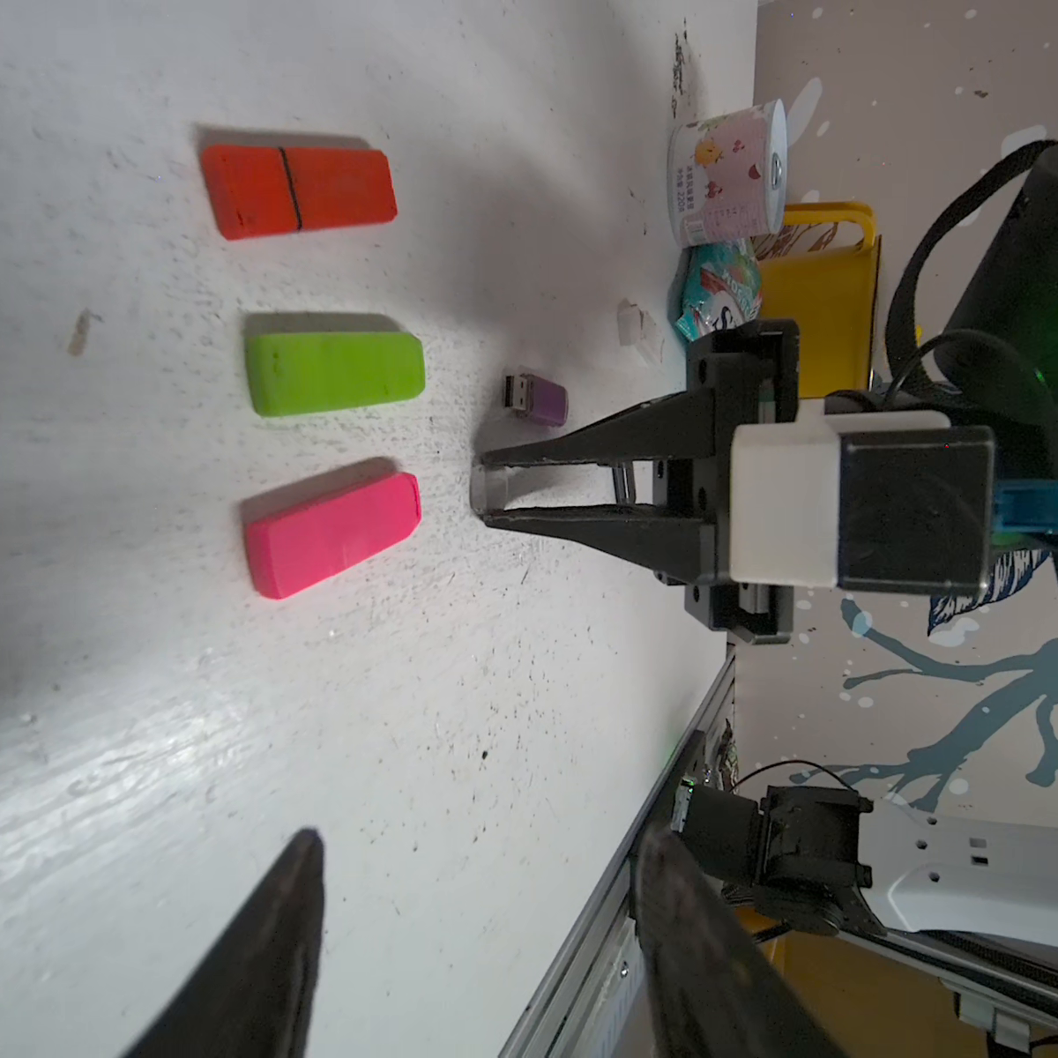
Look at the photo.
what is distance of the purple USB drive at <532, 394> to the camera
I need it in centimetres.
24.2 cm
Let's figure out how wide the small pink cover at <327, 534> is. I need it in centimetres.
1.9 cm
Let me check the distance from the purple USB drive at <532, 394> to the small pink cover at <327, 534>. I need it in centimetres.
12.0 cm
